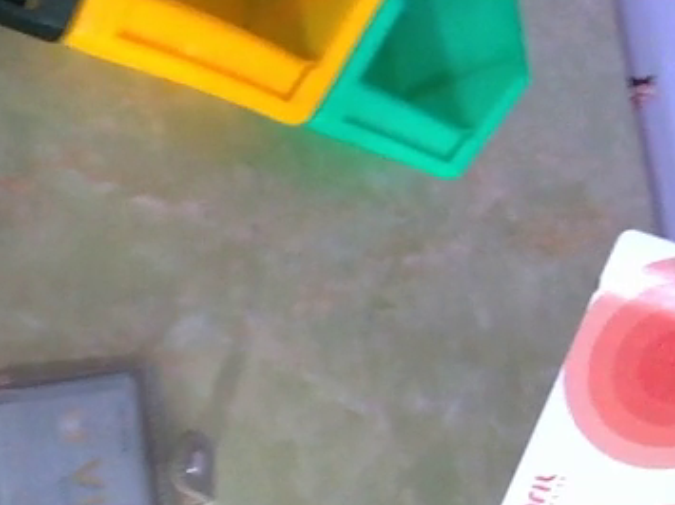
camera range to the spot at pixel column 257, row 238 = 35cm
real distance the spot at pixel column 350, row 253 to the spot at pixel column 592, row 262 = 29cm
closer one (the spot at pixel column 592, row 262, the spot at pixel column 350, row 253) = The spot at pixel column 350, row 253
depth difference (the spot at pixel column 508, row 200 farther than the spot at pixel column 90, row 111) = 24cm
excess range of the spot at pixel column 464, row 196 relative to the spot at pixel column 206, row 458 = 20cm
